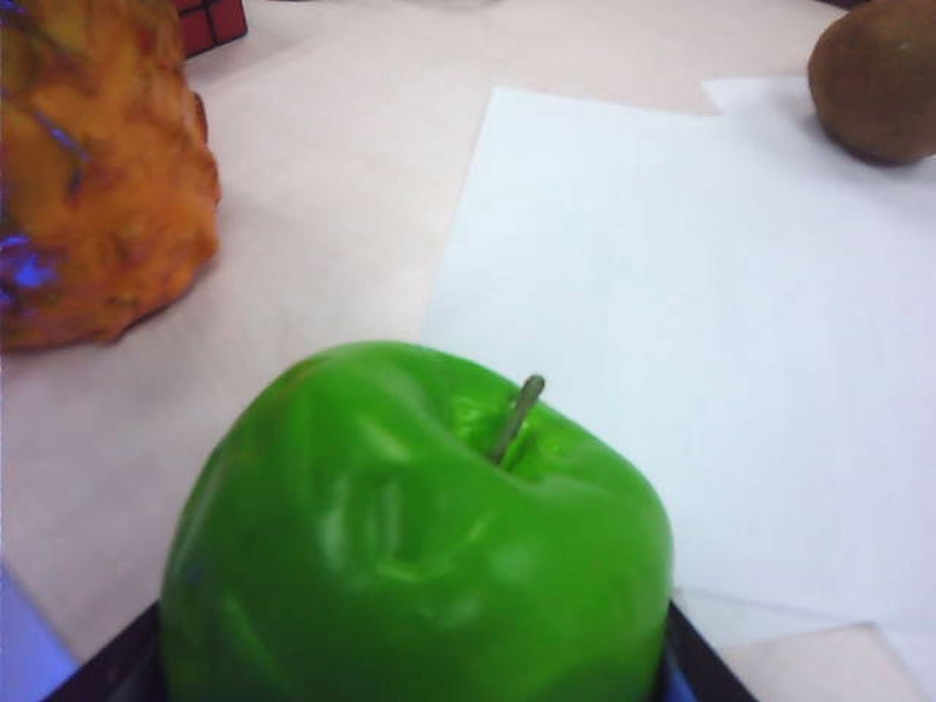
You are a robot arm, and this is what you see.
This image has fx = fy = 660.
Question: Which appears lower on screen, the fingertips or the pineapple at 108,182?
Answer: The fingertips

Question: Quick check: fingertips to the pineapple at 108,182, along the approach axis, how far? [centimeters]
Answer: Around 8.3 centimeters

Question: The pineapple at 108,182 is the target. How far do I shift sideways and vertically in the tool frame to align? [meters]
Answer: 0.075 meters left, 0.035 meters up

